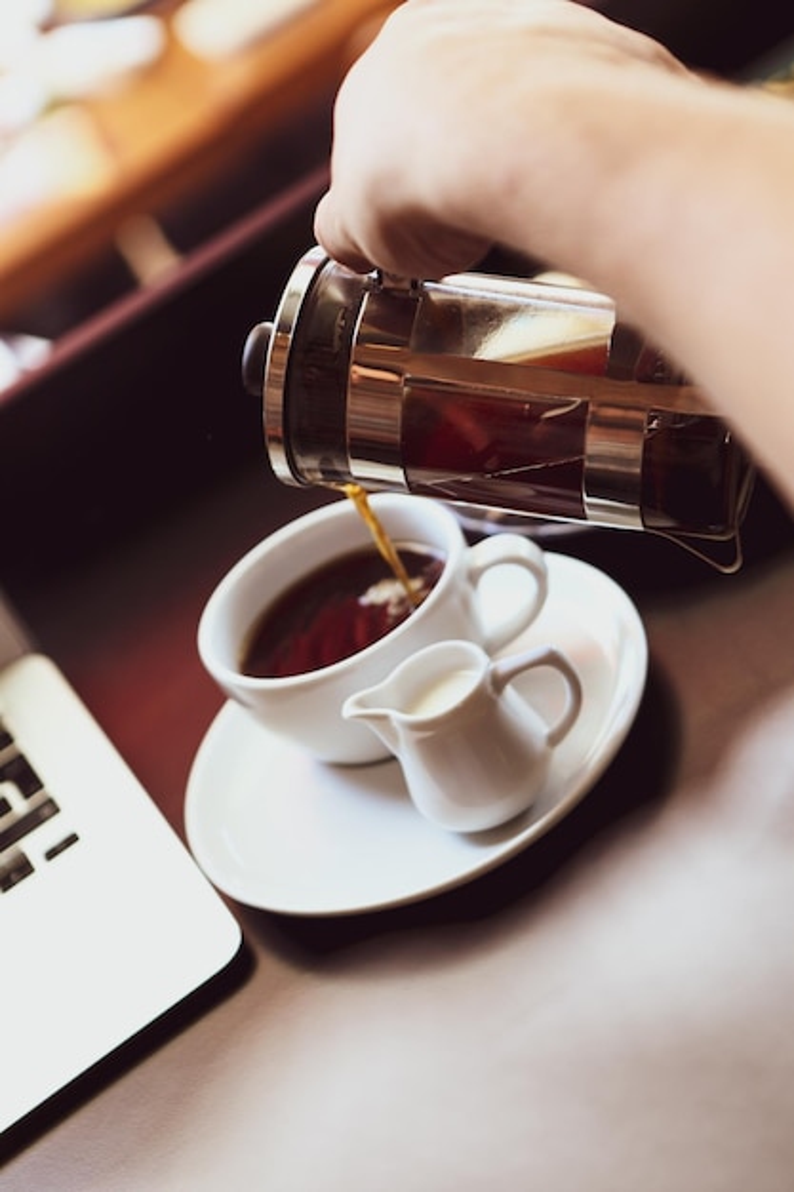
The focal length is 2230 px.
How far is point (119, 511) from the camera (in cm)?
97.7
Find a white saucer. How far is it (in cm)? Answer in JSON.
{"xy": [372, 810], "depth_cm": 75.5}
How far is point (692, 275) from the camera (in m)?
0.533
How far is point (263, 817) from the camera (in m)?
0.773
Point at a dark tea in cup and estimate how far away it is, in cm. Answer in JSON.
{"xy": [337, 612], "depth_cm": 78.4}
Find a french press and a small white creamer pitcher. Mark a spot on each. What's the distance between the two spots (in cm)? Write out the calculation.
French press: pixel (492, 404), depth ≈ 64.4 cm
Small white creamer pitcher: pixel (467, 730), depth ≈ 69.4 cm
Offset in the image plane ≈ 9.7 cm
Depth offset = 69.4 - 64.4 = 5.0 cm
Straight-line distance = √(offset in the image plane² + depth offset²) = √(9.7² + 5.0²) = 10.9 cm
